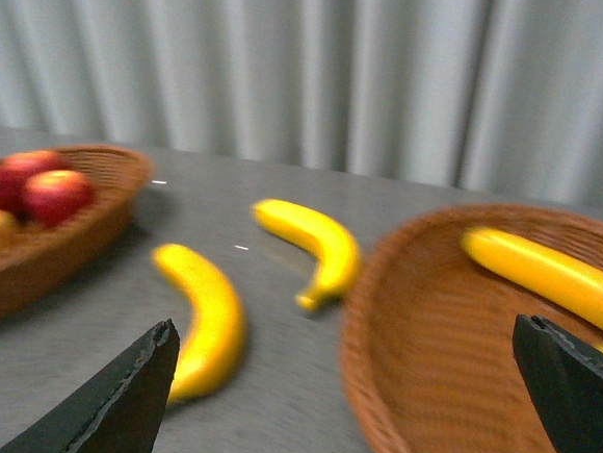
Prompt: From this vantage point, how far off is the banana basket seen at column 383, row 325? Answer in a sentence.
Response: The estimated depth of the banana basket seen at column 383, row 325 from the camera is 30.7 cm.

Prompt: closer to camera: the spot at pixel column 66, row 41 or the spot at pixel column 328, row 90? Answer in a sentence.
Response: Comparing the spot at pixel column 66, row 41 with the spot at pixel column 328, row 90, the nearer to the camera is the spot at pixel column 328, row 90.

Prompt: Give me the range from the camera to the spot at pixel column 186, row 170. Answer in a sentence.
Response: Measured from the camera, the spot at pixel column 186, row 170 is 67.7 cm away.

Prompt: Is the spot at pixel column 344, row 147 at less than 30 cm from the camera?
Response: no

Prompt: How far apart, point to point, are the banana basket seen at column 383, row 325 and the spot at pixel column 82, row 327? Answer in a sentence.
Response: A string stretched from the banana basket seen at column 383, row 325 to the spot at pixel column 82, row 327 would measure 25.2 cm.

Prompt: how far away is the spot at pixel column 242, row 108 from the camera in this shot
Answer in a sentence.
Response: The camera sees the spot at pixel column 242, row 108 at a depth of 65.4 cm.

